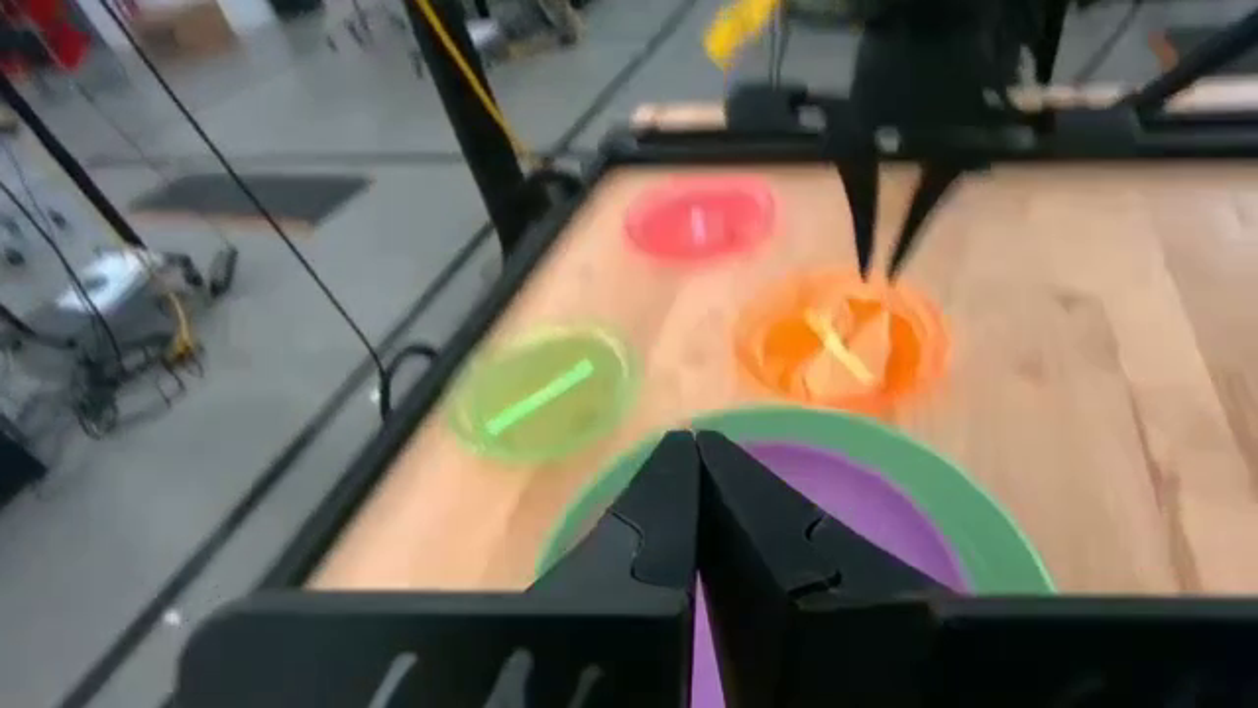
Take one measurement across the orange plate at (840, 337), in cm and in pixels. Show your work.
True span ≈ 16.0 cm
Opposite edges: (738, 321), (946, 355)
Span in pixels = sqrt((946 - 738)^2 + (355 - 321)^2) = 211 px
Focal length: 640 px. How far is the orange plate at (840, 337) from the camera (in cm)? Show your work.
Distance from the camera = focal length * true span / span in pixels = 640 * 16.0 / 211 = 48.5 cm
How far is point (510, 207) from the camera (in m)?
1.793
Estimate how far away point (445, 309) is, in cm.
228.8
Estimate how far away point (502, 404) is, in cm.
51.6
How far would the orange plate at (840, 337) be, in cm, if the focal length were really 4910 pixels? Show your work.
Distance from the camera = focal length * true span / span in pixels = 4910 * 16.0 / 211 = 372.3 cm
